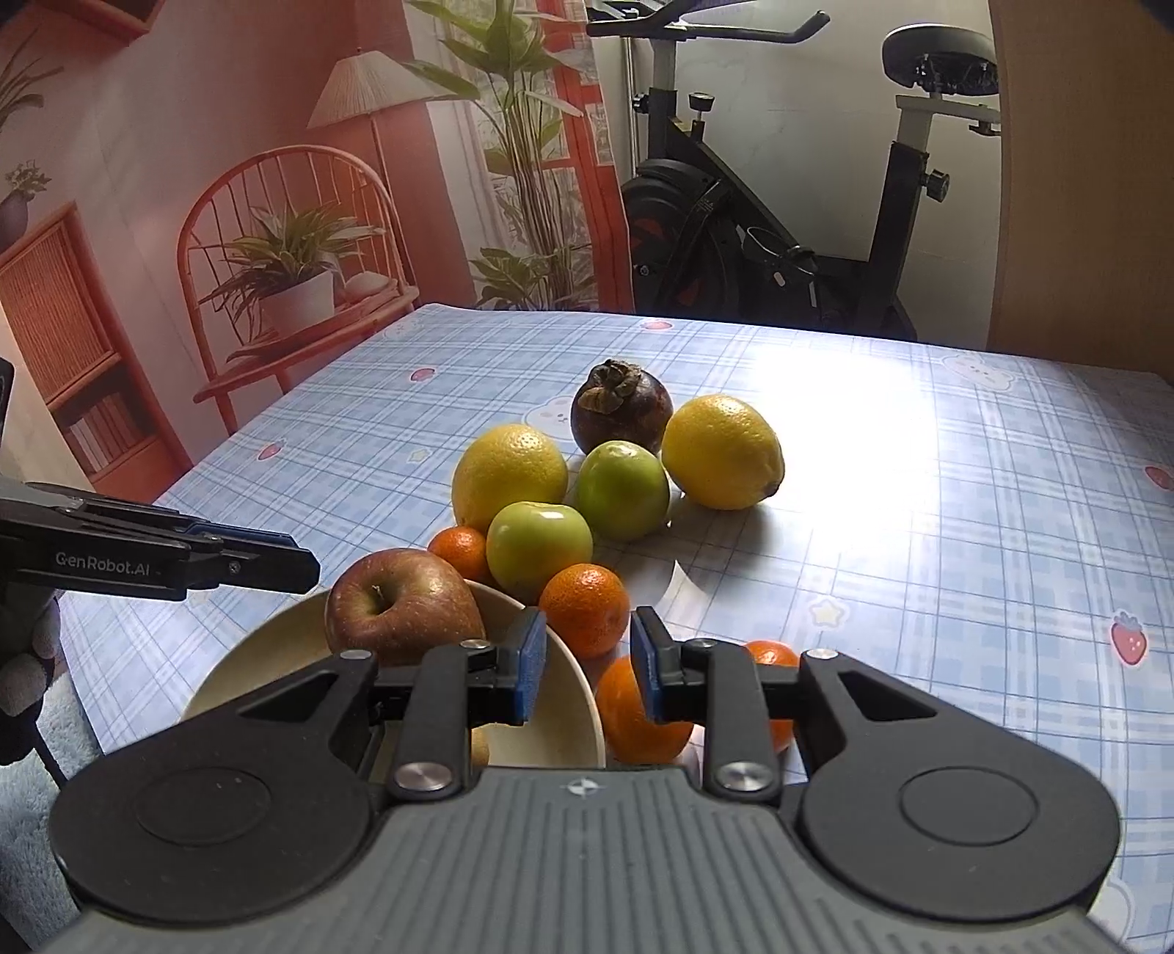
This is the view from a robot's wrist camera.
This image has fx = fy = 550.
Would the potted plant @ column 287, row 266 need a longer hook than the yellow lemon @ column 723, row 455 to pull it in to the camera? Yes.
If you cut out the yellow lemon and the red apple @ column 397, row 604 and pasted them in a row reversing their left-to-right order, which would be leftmost, the red apple or the yellow lemon? The yellow lemon.
Which side edge of the image, right or left, would the red apple reach if pushed sideways along the longest route out? Right.
Along the image's horizontal, which way should someone push the yellow lemon to move it toward the potted plant, right or left? Left.
Which of the potted plant or the yellow lemon could the wrist camera touch with a shorter straight move? The yellow lemon.
Suppose the potted plant gets flicked horizontally so it crosses the whole picture before leaving. Does it go left or right? Right.
